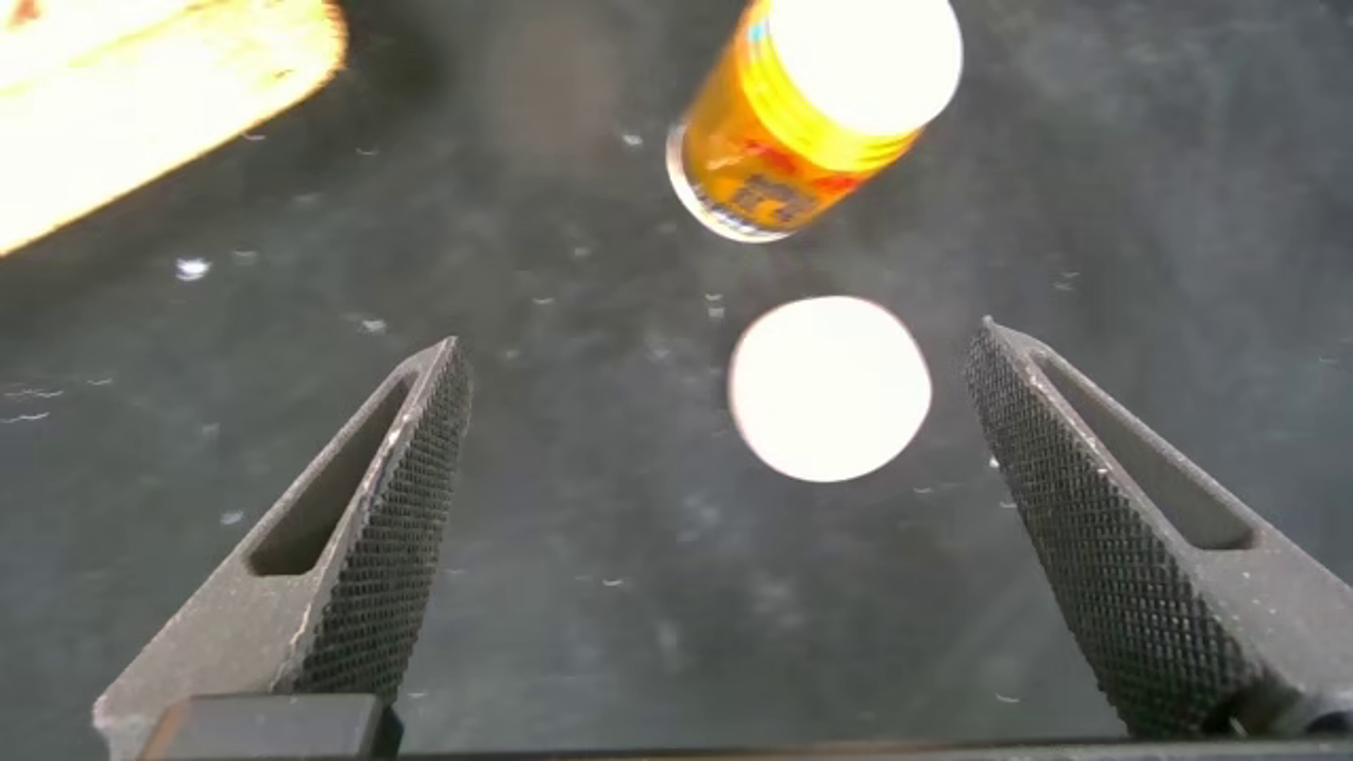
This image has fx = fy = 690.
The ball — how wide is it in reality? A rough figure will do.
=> 7cm
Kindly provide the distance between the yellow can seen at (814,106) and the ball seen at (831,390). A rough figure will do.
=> 10cm
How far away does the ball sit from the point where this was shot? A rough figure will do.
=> 24cm
